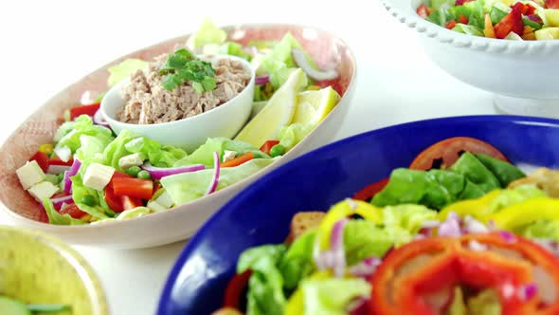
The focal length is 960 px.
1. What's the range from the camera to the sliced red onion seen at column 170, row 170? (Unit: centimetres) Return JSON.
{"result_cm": 72.5}
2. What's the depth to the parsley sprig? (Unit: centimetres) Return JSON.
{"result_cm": 77.8}
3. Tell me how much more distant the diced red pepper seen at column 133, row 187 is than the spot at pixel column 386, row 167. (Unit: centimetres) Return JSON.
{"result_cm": 10.1}
